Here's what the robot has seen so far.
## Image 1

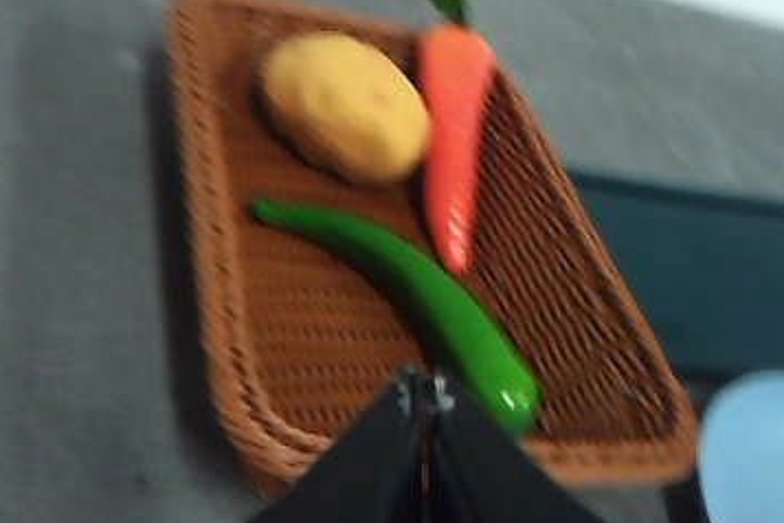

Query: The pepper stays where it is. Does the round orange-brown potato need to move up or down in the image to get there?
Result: down
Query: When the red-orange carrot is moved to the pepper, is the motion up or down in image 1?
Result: down
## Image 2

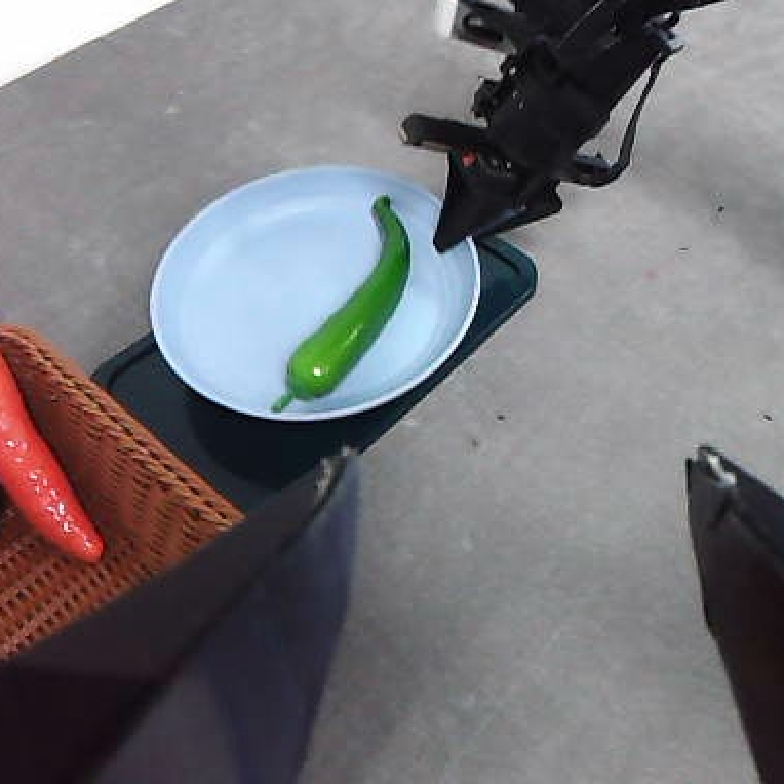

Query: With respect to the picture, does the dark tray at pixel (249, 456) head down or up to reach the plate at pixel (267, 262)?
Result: up
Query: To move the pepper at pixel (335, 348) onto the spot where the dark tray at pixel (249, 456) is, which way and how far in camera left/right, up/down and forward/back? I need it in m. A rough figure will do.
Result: 0.05 metres left / 0.06 metres down / 0.02 metres back
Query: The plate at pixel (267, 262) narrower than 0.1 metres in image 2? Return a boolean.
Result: false
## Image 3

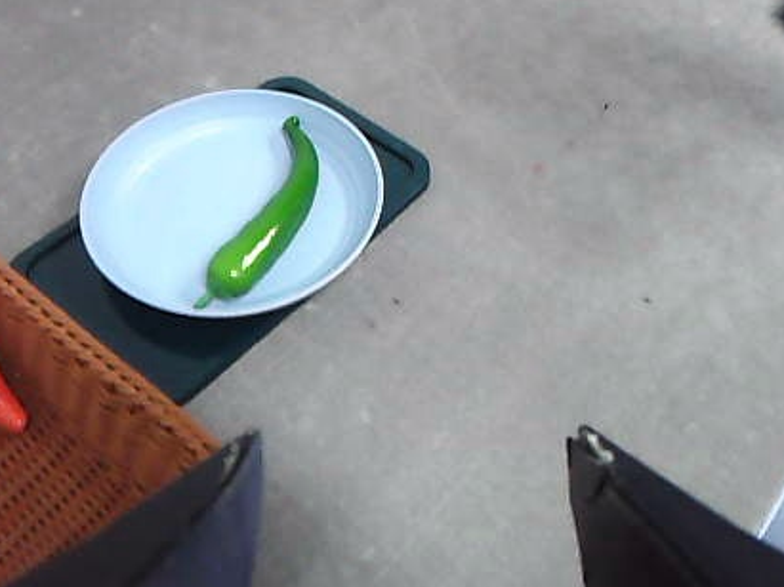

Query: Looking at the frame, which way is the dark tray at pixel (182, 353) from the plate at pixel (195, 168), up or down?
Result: down
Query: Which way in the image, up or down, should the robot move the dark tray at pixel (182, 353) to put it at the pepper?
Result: up
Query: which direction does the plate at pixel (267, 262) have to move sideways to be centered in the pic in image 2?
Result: right
